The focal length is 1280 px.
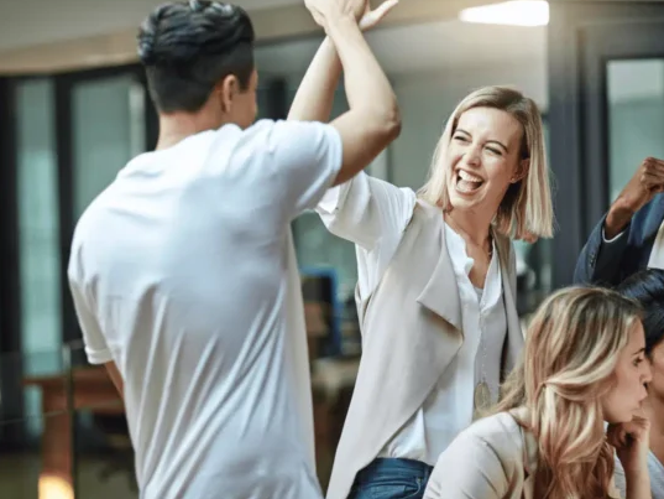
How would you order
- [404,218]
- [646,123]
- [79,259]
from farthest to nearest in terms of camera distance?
[646,123] → [404,218] → [79,259]

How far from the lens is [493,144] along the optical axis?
125 inches

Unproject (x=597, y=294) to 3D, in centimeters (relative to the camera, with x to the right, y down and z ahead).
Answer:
(55, 9, 264)

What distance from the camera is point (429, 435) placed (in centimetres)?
308

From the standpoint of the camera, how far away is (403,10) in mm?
4058

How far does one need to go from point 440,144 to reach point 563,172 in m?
0.69

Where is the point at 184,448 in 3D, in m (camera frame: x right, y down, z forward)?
(-0.24, 0.33, 2.10)

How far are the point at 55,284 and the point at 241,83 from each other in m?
2.46

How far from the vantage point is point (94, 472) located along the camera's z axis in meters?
4.52

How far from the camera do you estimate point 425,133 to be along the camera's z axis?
3.86 metres

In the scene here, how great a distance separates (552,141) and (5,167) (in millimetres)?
1839

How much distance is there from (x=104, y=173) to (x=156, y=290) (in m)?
2.44

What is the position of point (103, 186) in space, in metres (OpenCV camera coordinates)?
(-0.79, -0.22, 4.45)

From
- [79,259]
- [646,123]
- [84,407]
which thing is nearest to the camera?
[79,259]

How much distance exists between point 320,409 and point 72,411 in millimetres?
858

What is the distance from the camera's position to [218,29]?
84.6 inches

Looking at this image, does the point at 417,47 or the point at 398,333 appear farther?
the point at 417,47

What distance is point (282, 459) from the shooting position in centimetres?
210

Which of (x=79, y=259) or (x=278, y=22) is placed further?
(x=278, y=22)

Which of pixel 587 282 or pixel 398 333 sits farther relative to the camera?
pixel 587 282

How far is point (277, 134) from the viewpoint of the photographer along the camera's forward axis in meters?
2.04

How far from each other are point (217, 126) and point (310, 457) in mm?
581

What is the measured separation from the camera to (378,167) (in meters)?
3.97
